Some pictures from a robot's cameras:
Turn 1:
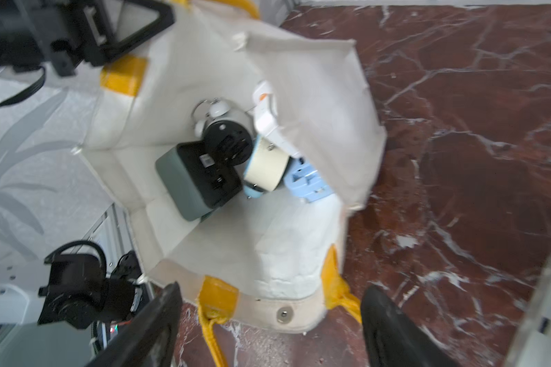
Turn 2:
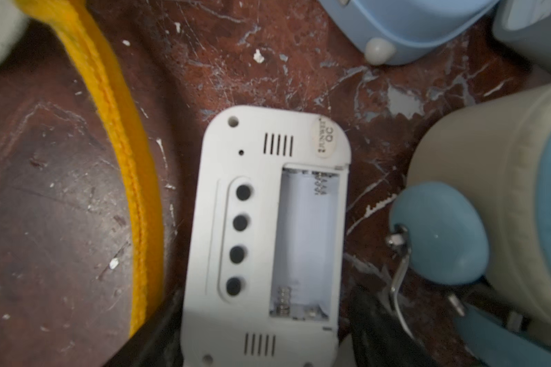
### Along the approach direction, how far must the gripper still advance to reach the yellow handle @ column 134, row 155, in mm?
Along where the gripper points, the separation between its tips and the yellow handle @ column 134, row 155 is 12 millimetres.

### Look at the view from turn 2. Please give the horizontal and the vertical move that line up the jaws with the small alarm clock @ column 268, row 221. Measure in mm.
Centering the claw on the small alarm clock @ column 268, row 221 means moving it 1 millimetre left and 34 millimetres up.

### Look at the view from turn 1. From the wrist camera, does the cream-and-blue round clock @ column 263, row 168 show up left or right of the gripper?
To grasp the cream-and-blue round clock @ column 263, row 168, the jaws have to slide left.

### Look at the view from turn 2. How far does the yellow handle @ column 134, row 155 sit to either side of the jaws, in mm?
Laterally, the yellow handle @ column 134, row 155 lies away from the gripper tips by 49 millimetres left.

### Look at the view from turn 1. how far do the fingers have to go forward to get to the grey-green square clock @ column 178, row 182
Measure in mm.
The forward offset of the grey-green square clock @ column 178, row 182 from the gripper's fingertips along the tool axis is 187 millimetres.

